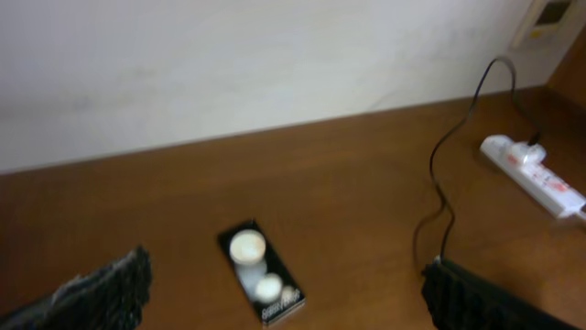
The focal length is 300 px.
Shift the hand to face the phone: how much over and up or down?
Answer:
0.049 m left / 0.272 m down
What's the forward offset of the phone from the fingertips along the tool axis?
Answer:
0.240 m
